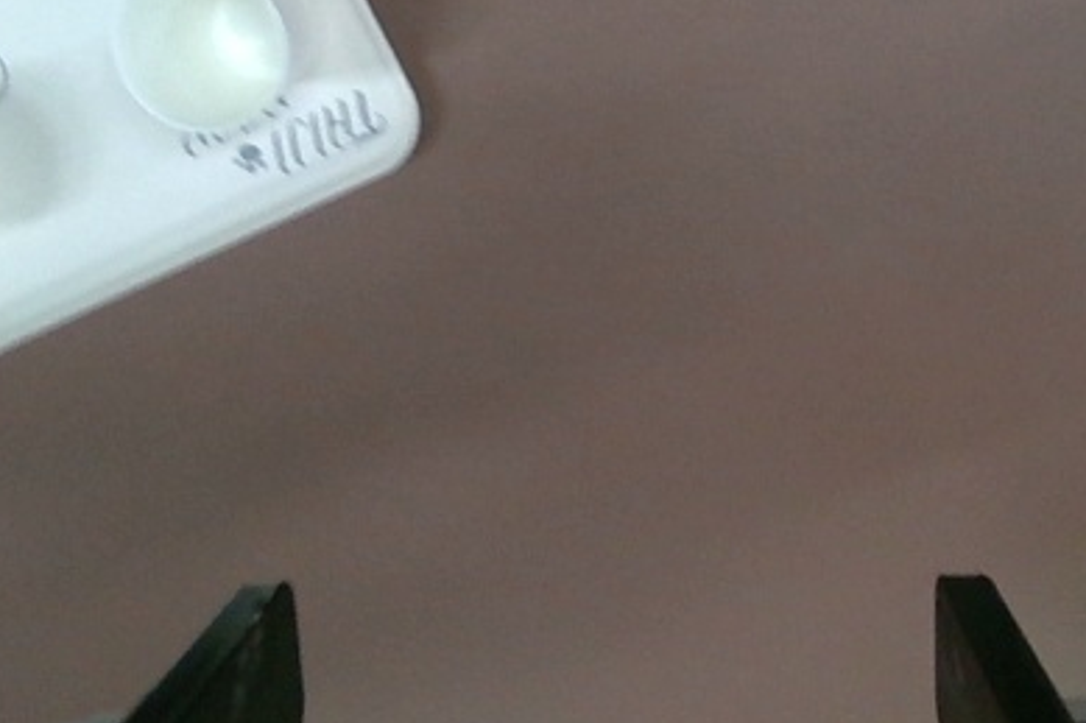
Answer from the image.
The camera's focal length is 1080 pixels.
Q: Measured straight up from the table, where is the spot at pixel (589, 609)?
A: 0.000m
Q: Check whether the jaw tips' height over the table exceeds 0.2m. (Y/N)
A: Y
